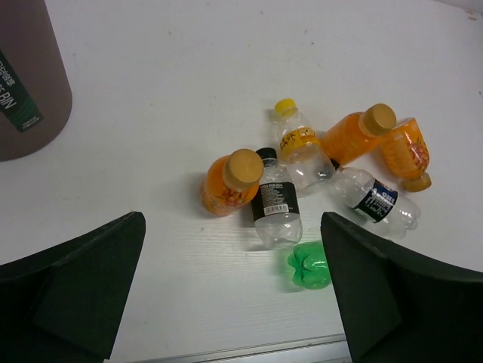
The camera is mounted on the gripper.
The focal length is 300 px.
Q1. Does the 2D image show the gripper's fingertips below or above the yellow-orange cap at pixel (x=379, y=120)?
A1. Below.

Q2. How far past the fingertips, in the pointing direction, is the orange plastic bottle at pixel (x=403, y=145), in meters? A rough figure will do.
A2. 0.25 m.

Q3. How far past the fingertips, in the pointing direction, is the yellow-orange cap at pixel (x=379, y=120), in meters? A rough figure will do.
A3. 0.22 m.

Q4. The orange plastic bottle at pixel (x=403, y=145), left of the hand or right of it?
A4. Right.

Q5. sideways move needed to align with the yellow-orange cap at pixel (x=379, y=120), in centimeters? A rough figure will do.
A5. 18 cm right.

